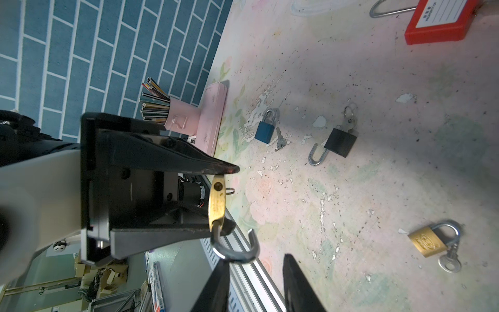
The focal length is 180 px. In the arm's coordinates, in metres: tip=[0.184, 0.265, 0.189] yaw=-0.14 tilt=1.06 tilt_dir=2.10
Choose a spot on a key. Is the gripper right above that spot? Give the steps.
Key: at (449, 263)
Spot straight below the gripper: (251, 263)
Gap right in the image ≈ 0.069 m
Gap up in the image ≈ -0.016 m
Image right, in the arm's axes = (cos(yaw), sin(yaw)) = (cos(-0.14), sin(-0.14)) = (0.990, -0.140)
Image up, in the arm's axes = (-sin(yaw), cos(yaw)) = (0.140, 0.990)
Move = gap right · image right + gap up · image up = 0.069 · (0.990, -0.140) + (-0.016) · (0.140, 0.990) = (0.066, -0.026) m
New position = tip + move = (0.184, 0.265) + (0.066, -0.026) = (0.250, 0.239) m
Length of the move = √(0.066² + (-0.026)²) = 0.071 m
Lined up (within 0.02 m)? 0.071 ≥ 0.02, so no
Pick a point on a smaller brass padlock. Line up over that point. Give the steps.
Smaller brass padlock: at (426, 241)
Spot straight below the gripper: (251, 263)
Gap right in the image ≈ 0.058 m
Gap up in the image ≈ 0.002 m
Image right, in the arm's axes = (cos(yaw), sin(yaw)) = (cos(-0.14), sin(-0.14)) = (0.990, -0.140)
Image up, in the arm's axes = (-sin(yaw), cos(yaw)) = (0.140, 0.990)
Move = gap right · image right + gap up · image up = 0.058 · (0.990, -0.140) + 0.002 · (0.140, 0.990) = (0.058, -0.006) m
New position = tip + move = (0.184, 0.265) + (0.058, -0.006) = (0.242, 0.259) m
Length of the move = √(0.058² + (-0.006)²) = 0.058 m
Lined up to begin with (within 0.02 m)? 0.058 ≥ 0.02, so no
